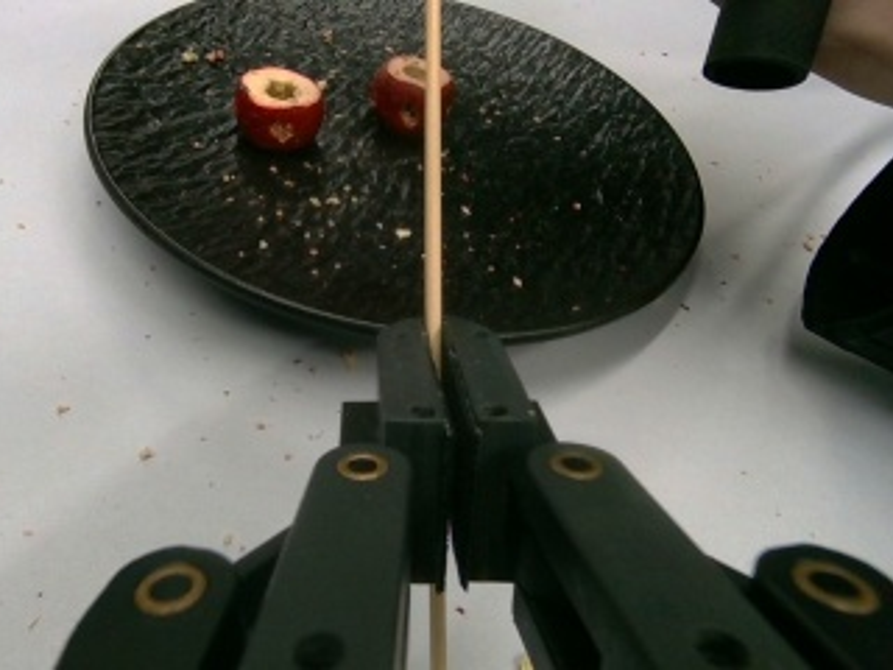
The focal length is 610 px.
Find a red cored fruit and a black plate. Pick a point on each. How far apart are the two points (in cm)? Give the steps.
Red cored fruit: pixel (280, 96), depth ≈ 20.7 cm
Black plate: pixel (570, 202), depth ≈ 20.9 cm
Difference in the image plane ≈ 10.6 cm
Depth difference = 20.9 - 20.7 = 0.2 cm
Straight-line distance = √(difference in the image plane² + depth difference²) = √(10.6² + 0.2²) = 10.6 cm
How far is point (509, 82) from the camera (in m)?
0.258
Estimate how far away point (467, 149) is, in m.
0.227
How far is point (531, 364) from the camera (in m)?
0.174
